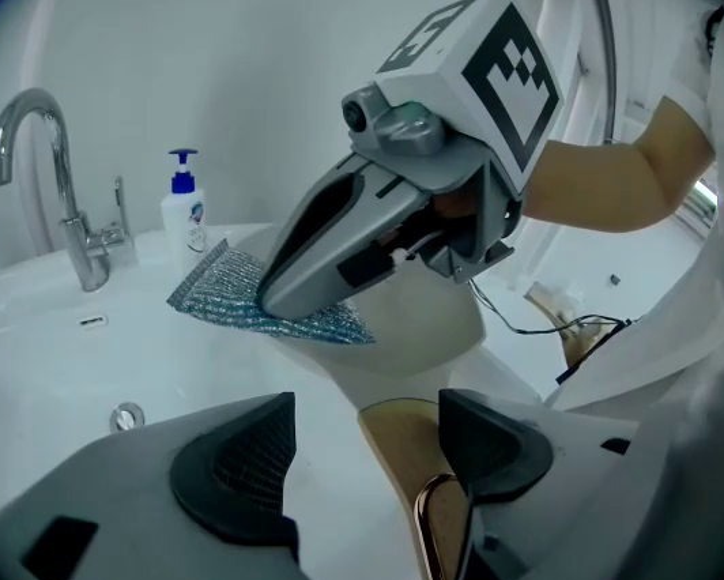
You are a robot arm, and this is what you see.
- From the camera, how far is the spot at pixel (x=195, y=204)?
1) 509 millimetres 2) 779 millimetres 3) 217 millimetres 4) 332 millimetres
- 3) 217 millimetres
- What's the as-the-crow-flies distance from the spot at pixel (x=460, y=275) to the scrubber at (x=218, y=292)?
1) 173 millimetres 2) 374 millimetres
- 1) 173 millimetres
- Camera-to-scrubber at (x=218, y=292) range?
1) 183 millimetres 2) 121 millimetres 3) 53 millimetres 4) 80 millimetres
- 2) 121 millimetres
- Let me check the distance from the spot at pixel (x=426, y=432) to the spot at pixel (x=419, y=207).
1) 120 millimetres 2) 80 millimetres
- 1) 120 millimetres
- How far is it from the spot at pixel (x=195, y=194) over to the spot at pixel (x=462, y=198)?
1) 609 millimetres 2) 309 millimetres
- 2) 309 millimetres
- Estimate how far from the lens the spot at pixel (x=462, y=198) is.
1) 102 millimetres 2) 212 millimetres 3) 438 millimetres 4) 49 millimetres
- 1) 102 millimetres
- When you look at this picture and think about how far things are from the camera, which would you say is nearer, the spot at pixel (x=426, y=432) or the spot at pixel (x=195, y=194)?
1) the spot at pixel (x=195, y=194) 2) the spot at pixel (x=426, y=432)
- 2) the spot at pixel (x=426, y=432)
